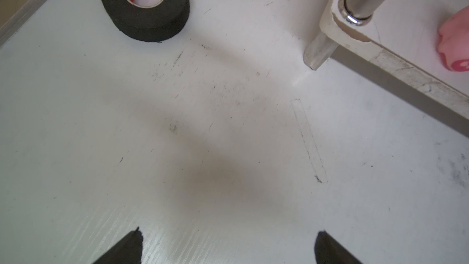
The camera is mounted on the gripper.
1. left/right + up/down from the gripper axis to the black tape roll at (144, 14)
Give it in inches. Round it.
3 inches left / 5 inches up
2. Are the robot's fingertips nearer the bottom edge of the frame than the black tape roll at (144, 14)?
yes
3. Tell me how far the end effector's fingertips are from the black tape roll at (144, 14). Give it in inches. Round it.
roughly 8 inches
